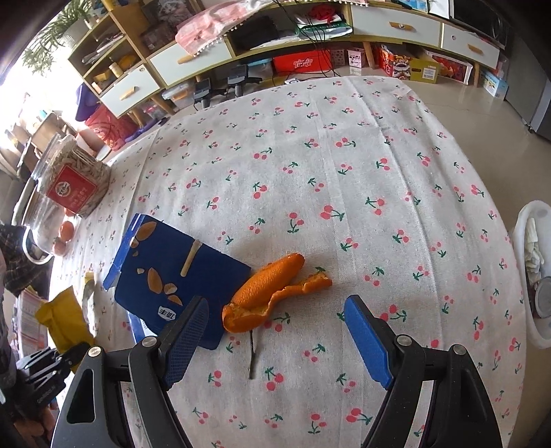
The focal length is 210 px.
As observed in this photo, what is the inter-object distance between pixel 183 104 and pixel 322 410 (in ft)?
4.29

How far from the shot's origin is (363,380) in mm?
109

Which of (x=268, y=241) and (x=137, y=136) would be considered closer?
(x=268, y=241)

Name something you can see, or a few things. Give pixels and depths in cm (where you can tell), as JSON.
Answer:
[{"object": "torn blue box", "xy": [176, 272], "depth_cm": 13.6}, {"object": "orange peel", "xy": [272, 293], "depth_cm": 13.3}, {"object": "small twig", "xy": [253, 358], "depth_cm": 13.3}, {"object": "white bin", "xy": [532, 276]}]

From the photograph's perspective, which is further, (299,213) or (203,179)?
(203,179)

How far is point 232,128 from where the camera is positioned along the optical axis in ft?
0.74

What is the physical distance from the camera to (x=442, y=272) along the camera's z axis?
0.387ft

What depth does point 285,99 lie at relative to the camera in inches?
8.79

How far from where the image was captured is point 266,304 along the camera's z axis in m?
0.13

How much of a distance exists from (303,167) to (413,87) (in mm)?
987

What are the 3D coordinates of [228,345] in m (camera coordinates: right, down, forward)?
(-0.036, 0.076, 0.141)

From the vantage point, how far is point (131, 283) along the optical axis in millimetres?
124

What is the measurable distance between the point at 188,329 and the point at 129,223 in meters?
0.20

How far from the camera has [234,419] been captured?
11.7 cm

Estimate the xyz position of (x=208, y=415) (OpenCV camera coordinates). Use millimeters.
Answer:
(-54, 138, 122)

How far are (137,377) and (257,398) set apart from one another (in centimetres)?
10.4

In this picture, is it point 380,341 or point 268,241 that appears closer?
point 380,341

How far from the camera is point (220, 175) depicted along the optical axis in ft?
0.66
